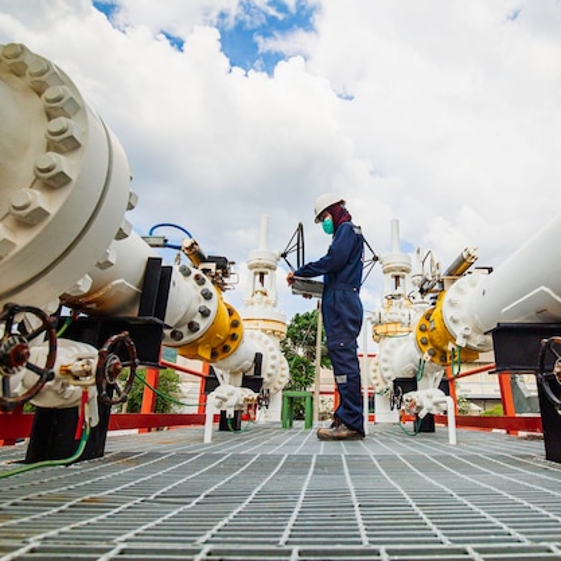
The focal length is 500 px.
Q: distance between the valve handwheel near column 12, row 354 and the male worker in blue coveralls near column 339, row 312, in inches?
Close to 91.3 inches.
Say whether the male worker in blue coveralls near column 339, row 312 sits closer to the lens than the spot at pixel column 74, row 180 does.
no
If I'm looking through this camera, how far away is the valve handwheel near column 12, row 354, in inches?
It's 65.0 inches away.
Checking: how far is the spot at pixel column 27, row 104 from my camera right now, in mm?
I'd estimate 1868 millimeters.
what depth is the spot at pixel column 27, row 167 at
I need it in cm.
The spot at pixel column 27, row 167 sits about 185.1 centimeters away.
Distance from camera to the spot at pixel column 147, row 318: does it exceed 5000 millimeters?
no
